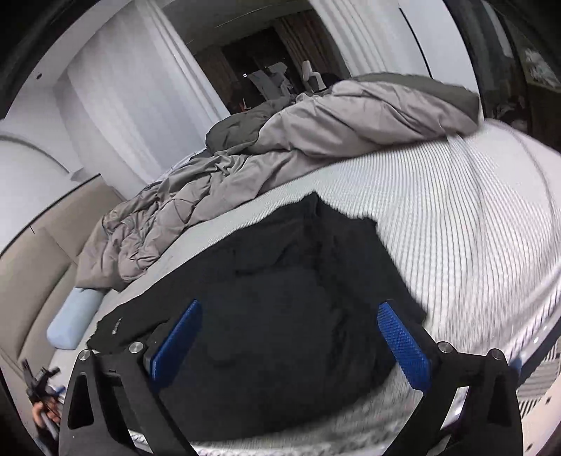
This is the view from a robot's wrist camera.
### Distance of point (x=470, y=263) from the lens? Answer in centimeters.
17.0 cm from the camera.

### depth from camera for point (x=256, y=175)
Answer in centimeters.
68.7 cm, roughly.

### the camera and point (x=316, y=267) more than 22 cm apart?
Yep

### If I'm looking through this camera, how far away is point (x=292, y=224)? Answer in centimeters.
37.3 cm.

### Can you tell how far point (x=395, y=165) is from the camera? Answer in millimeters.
Approximately 417 mm.

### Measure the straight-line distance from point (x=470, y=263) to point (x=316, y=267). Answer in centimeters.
Roughly 19.3 cm in a straight line.

